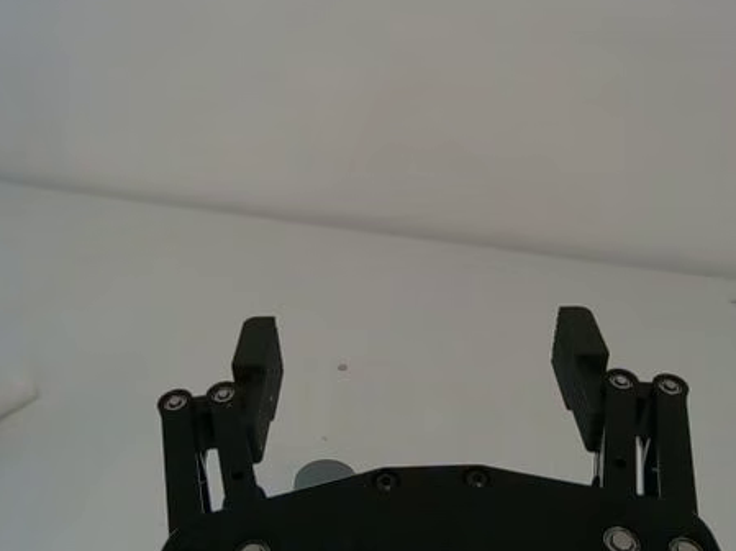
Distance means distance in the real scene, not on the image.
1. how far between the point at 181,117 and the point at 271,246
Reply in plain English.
approx 117 mm
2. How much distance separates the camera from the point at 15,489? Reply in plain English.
Its depth is about 283 mm.
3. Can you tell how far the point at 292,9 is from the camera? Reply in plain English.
It's roughly 393 mm from the lens.
